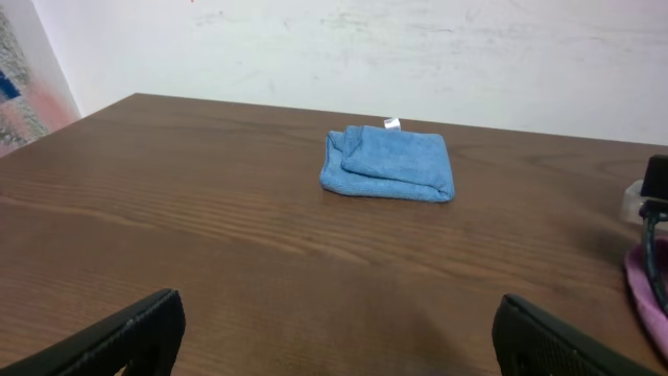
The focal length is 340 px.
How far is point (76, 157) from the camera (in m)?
0.478
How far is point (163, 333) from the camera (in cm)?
8.6
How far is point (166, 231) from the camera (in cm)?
35.1
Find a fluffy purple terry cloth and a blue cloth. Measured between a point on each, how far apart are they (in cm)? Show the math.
Fluffy purple terry cloth: at (645, 296), depth ≈ 28.2 cm
Blue cloth: at (383, 163), depth ≈ 41.7 cm
Difference across the image ≈ 23.6 cm
Depth difference = 41.7 − 28.2 = 13.5 cm
Straight-line distance = √(difference across the image² + depth difference²) = √(23.6² + 13.5²) = 27.2 cm
